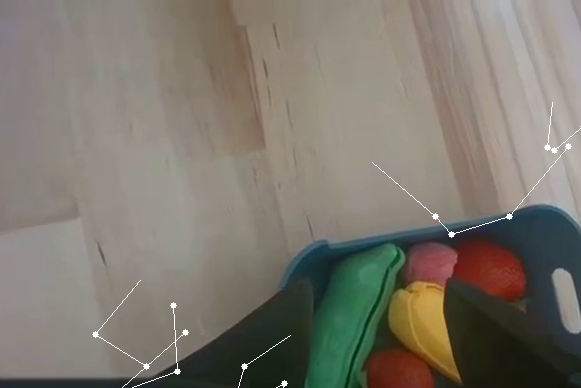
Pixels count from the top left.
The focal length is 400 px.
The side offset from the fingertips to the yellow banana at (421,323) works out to 2.4 cm to the right.
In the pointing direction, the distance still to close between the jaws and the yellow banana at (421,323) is 5.9 cm.
